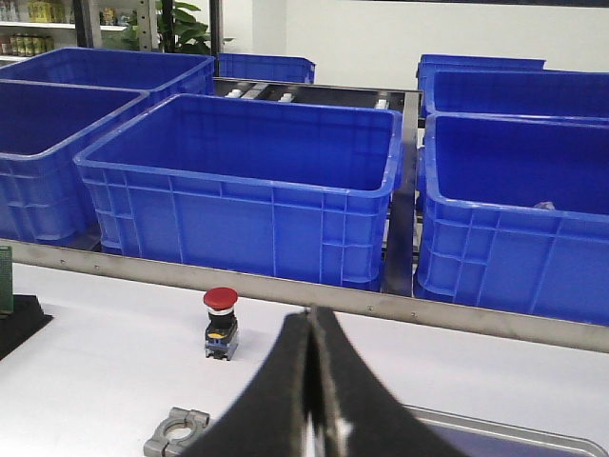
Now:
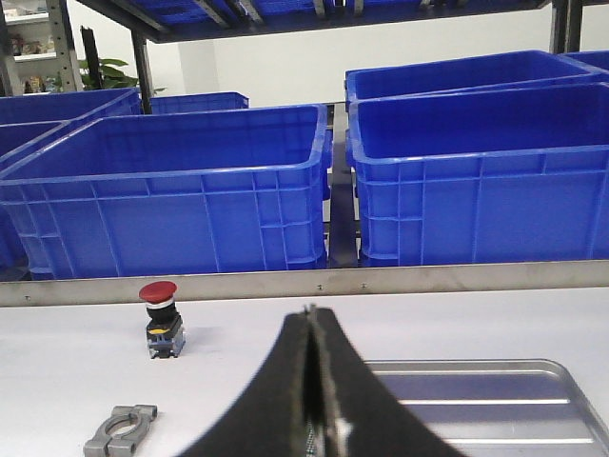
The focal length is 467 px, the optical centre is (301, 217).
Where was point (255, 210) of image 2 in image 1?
[319, 227]
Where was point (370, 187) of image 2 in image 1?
[439, 224]
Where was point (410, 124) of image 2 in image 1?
[487, 145]
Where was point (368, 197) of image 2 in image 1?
[434, 232]
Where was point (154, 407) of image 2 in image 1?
[207, 416]
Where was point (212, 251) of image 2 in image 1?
[271, 255]
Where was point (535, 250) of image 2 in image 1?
[597, 313]
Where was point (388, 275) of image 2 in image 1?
[441, 310]
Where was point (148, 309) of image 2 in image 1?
[210, 314]
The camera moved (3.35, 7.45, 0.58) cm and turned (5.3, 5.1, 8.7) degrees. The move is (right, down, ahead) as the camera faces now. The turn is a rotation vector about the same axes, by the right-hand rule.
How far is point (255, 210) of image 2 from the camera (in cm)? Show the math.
Match in image 1: (319, 227)
Lens distortion: small
Corrected for the turn = (319, 227) rotated by (-5.3, -5.1, -8.7) degrees = (282, 271)
Shift in y = 271 - 210 = 61 px
Pixels from centre = 271 - 217 = 54 px
Depth = (focal length * move down - pixels from centre * move ahead) / shift = (467 * 7.45 - 54 * 0.58) / 61 = (3479.15 - 31.32) / 61 = 3447.83 / 61 = 56.5 cm
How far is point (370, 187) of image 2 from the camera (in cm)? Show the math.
Match in image 1: (439, 224)
Lens distortion: small
Corrected for the turn = (439, 224) rotated by (-5.3, -5.1, -8.7) degrees = (398, 249)
Shift in y = 249 - 187 = 62 px
Pixels from centre = 249 - 217 = 32 px
Depth = (focal length * move down - pixels from centre * move ahead) / shift = (467 * 7.45 - 32 * 0.58) / 62 = (3479.15 - 18.56) / 62 = 3460.59 / 62 = 55.8 cm
